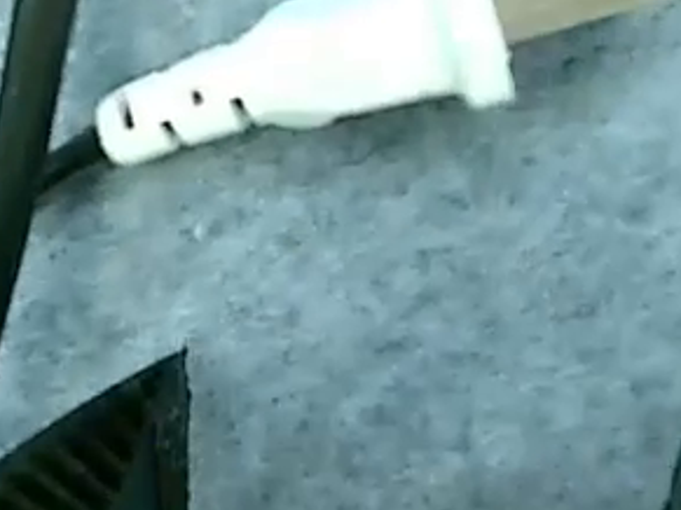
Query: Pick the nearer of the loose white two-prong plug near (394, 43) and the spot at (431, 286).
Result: the loose white two-prong plug near (394, 43)
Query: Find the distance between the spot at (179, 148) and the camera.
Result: roughly 0.103 metres
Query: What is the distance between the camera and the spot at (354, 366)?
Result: roughly 0.130 metres
